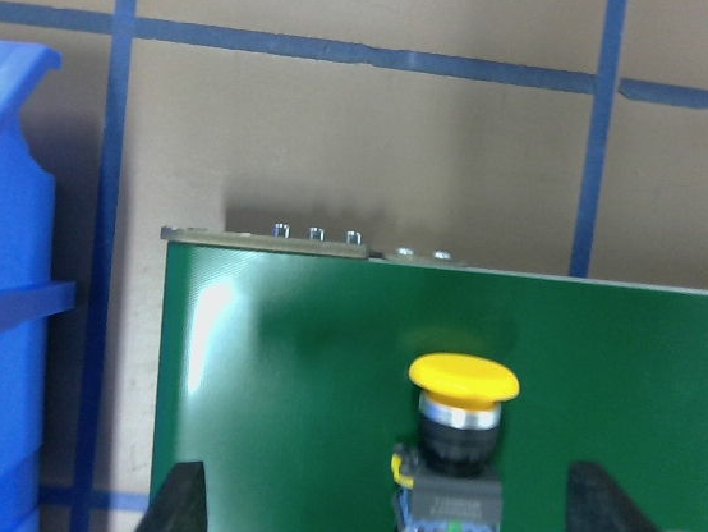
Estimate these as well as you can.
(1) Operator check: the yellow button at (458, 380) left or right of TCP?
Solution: Right
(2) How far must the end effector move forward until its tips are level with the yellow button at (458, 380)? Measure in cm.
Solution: 6.9 cm
